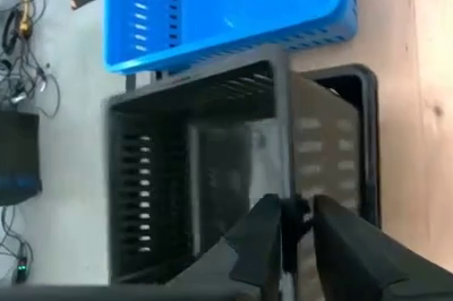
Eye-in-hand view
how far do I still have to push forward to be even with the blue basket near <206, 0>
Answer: ~0.177 m.
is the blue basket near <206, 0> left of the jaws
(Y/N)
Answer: Y.
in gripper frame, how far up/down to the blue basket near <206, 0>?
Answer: Up: 0.068 m.
